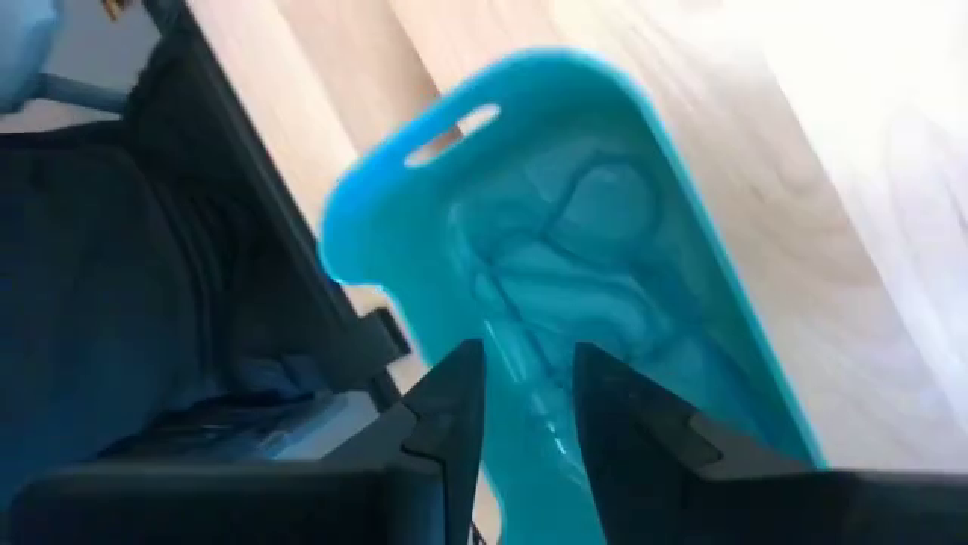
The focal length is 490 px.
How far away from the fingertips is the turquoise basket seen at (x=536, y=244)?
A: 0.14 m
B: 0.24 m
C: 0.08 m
C
